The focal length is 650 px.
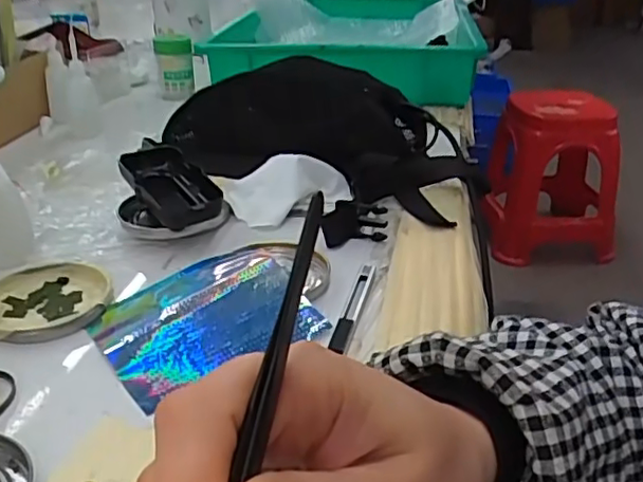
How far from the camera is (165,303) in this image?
42.1cm

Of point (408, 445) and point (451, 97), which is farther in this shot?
point (451, 97)

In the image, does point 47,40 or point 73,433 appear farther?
point 47,40

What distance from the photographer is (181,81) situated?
0.88m

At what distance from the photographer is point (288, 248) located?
1.599ft

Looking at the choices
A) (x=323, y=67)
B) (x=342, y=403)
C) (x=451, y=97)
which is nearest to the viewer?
(x=342, y=403)

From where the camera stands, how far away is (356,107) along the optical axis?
0.60m

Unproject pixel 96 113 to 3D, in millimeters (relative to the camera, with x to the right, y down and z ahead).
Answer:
(-259, -147, 753)

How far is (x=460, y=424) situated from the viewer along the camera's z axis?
8.22 inches

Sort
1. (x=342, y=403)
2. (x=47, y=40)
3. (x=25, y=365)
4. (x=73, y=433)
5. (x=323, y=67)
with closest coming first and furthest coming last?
(x=342, y=403) → (x=73, y=433) → (x=25, y=365) → (x=323, y=67) → (x=47, y=40)

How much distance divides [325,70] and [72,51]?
30.8 cm

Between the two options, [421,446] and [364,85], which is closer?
[421,446]

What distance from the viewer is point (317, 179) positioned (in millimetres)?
590

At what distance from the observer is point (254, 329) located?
400 millimetres

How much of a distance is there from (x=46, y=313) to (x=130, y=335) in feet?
0.22

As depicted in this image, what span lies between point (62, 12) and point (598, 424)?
4.430 ft

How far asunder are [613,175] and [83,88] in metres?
1.69

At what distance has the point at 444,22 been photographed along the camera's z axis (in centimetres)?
107.9

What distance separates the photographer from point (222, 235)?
1.724 ft

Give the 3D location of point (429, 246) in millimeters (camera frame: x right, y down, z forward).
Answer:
(83, 4, 493)

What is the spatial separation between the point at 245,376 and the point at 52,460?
0.21 m

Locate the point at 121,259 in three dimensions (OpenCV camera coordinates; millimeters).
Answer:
(-149, 14, 487)

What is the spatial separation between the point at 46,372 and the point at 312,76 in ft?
1.25
